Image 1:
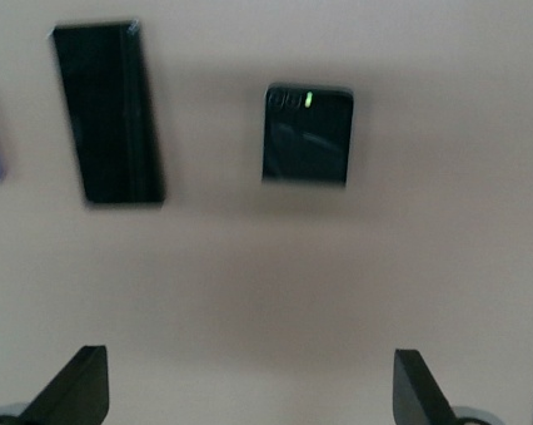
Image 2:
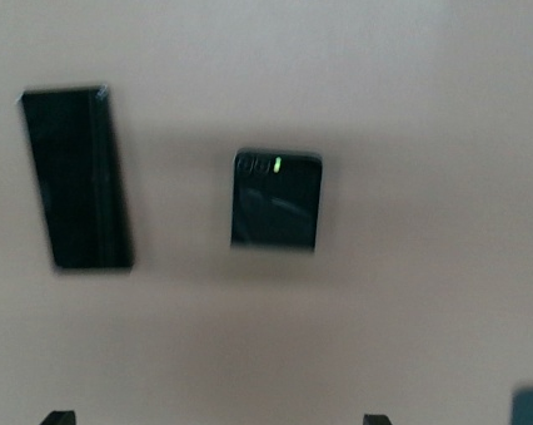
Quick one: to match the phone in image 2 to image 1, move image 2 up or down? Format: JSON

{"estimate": "up"}

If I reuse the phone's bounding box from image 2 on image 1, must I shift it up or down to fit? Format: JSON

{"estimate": "up"}

